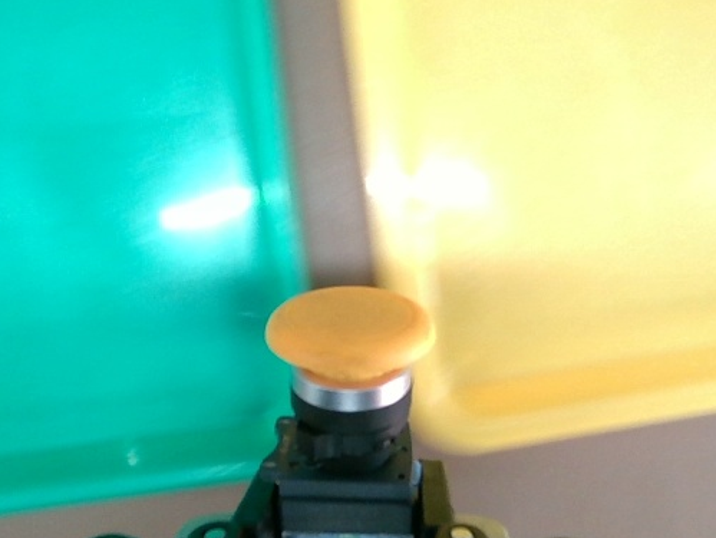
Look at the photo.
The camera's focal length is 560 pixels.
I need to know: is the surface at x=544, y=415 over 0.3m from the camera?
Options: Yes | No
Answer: No
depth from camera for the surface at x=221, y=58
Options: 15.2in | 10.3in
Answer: 10.3in
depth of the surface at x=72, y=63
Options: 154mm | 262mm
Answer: 262mm
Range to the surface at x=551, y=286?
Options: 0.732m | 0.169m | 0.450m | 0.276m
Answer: 0.276m
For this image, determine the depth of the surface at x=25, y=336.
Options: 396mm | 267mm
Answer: 267mm
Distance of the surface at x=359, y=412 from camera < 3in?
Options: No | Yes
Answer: No
